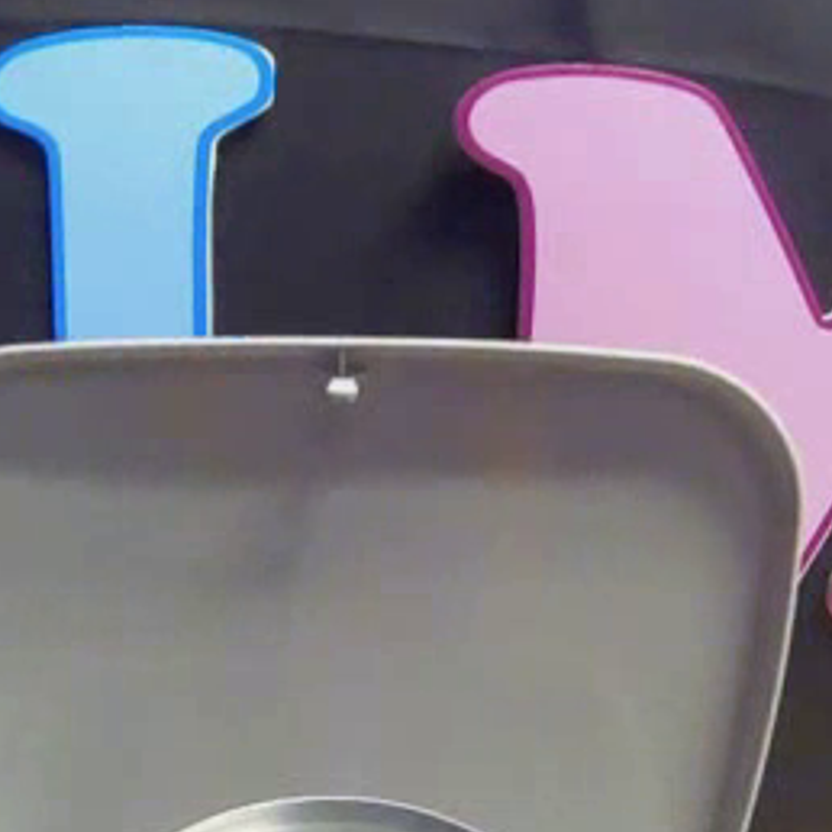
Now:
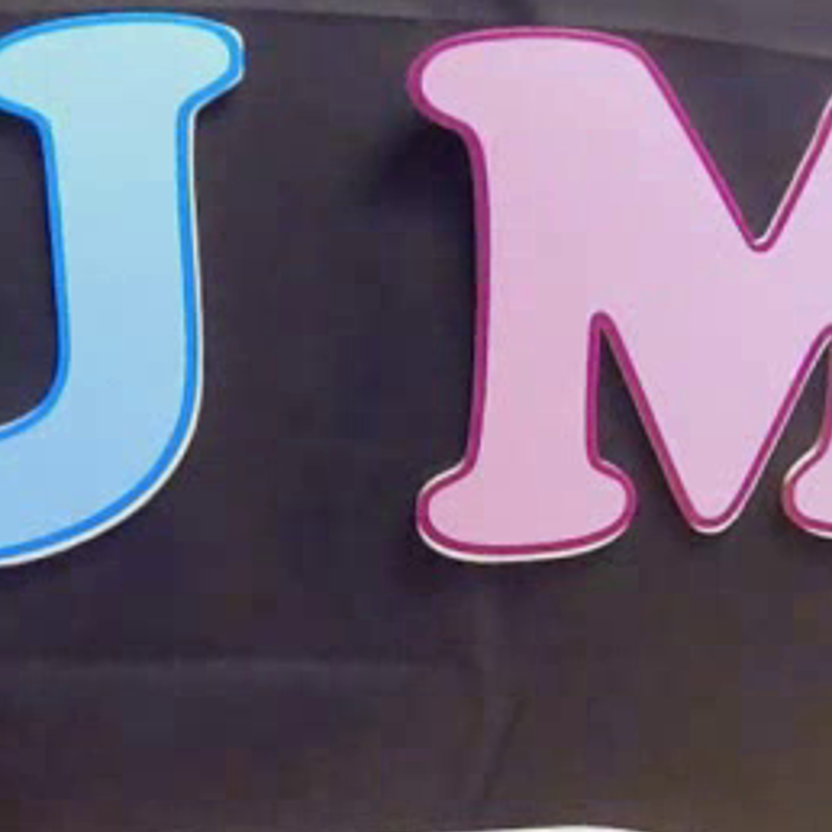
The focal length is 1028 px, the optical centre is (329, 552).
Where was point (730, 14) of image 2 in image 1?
[811, 62]
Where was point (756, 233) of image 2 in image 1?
[825, 306]
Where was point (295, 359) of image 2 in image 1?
hidden
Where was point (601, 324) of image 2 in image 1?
hidden
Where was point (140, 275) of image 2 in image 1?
[147, 315]
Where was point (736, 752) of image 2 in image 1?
out of view
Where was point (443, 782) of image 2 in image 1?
out of view
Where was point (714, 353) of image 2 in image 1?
hidden
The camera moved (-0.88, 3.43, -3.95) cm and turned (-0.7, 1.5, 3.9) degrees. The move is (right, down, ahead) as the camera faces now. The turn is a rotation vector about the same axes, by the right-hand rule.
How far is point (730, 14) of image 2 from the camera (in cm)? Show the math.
Same point in image 1: (811, 62)
Lens distortion: too large to triangulate
Depth by eye ≈ 45.3 cm
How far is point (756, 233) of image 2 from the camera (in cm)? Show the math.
Same point in image 1: (825, 306)
Lens distortion: too large to triangulate
Depth by eye ≈ 49.5 cm
